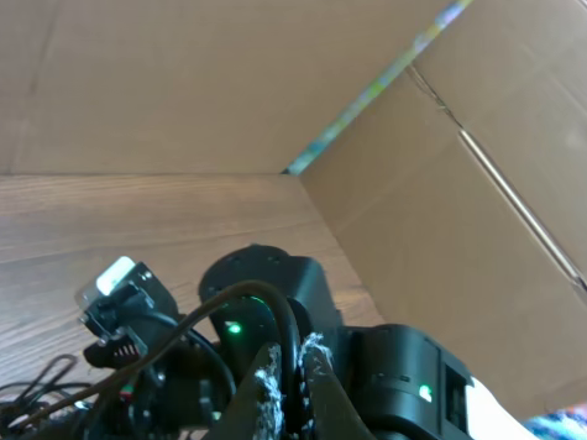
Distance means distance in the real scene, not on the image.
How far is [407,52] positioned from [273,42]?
40.3 centimetres

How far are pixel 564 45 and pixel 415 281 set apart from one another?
58.9 cm

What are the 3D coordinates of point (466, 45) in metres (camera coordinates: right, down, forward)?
(0.384, -0.388, 0.883)

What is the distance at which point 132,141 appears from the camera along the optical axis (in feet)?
2.45

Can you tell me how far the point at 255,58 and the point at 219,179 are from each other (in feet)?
1.12

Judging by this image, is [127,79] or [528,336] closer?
[127,79]

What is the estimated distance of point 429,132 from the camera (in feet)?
3.12

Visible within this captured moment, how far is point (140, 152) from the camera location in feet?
2.57

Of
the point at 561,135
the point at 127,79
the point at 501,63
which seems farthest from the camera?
the point at 501,63

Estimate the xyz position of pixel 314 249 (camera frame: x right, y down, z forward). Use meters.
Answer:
(0.055, 0.076, 1.057)

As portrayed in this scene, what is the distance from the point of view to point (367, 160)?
1.06 m

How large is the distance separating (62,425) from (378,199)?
91.0 cm

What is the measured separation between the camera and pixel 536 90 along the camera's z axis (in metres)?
0.80

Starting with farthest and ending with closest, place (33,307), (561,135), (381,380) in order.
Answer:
(561,135) > (33,307) > (381,380)

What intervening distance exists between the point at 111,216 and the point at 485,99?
80.3cm

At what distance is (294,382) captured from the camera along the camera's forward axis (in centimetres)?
8.6

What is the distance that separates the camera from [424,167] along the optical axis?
96.6 cm

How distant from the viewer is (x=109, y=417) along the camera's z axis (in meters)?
0.24

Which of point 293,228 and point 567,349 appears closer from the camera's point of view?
point 567,349

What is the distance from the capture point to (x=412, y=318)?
1.02 meters

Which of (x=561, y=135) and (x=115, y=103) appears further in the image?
(x=561, y=135)

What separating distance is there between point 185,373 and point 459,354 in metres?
0.85

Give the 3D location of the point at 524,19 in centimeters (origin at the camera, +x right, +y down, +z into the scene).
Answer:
(47.2, -41.0, 80.9)
